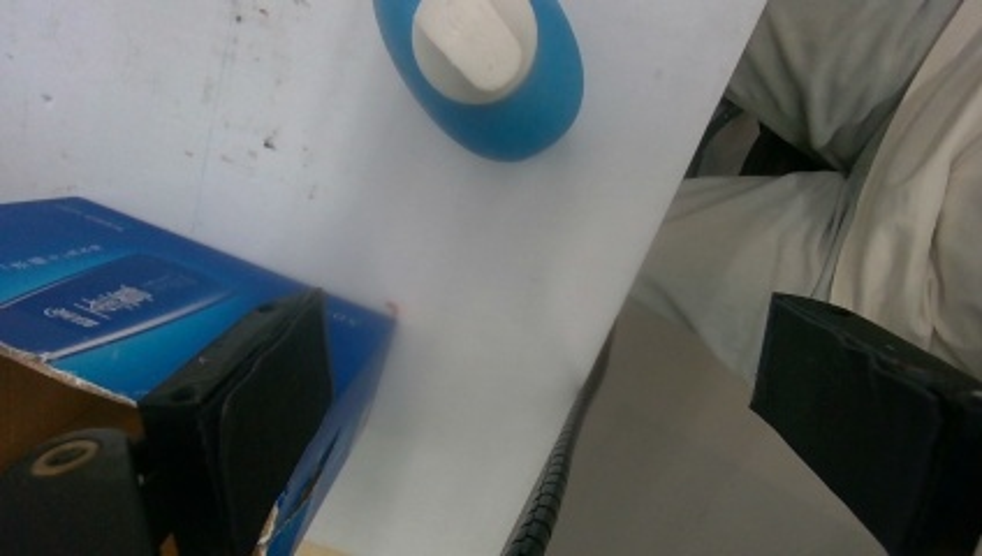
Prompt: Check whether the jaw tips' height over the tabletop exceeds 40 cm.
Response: Nope.

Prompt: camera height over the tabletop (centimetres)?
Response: ~32.9 cm.

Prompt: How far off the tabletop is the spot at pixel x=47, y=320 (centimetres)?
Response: ~13.7 cm.

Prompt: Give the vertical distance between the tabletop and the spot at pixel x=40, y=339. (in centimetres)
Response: ~15.1 cm.

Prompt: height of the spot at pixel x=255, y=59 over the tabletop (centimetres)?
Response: ~0.0 cm.

